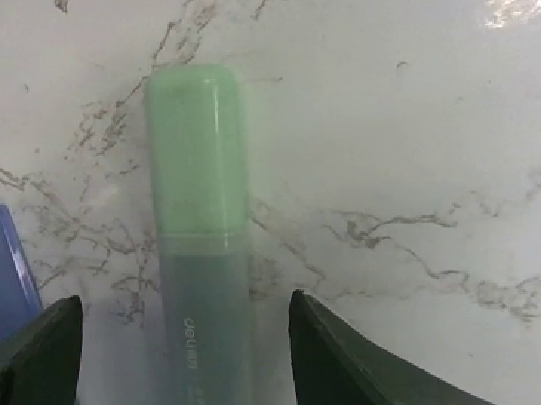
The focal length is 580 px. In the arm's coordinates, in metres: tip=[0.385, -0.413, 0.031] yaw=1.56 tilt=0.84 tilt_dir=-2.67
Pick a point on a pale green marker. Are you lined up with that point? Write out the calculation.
Pale green marker: pixel (193, 110)
Spot straight below the gripper: (187, 309)
Offset right in the picture ≈ 0.001 m
Offset up in the picture ≈ 0.050 m
Picture right, in the arm's axes = (cos(yaw), sin(yaw)) = (cos(1.56), sin(1.56)) = (0.011, 1.000)
Picture up, in the arm's axes = (-sin(yaw), cos(yaw)) = (-1.000, 0.011)
Move = offset right × picture right + offset up × picture up = 0.001 × (0.011, 1.000) + 0.050 × (-1.000, 0.011) = (-0.050, 0.002) m
New position = tip + move = (0.385, -0.413) + (-0.050, 0.002) = (0.335, -0.411) m
Distance to move = √((-0.050)² + 0.002²) = 0.050 m
Lined up (within 0.02 m)? 0.050 ≥ 0.02, so no
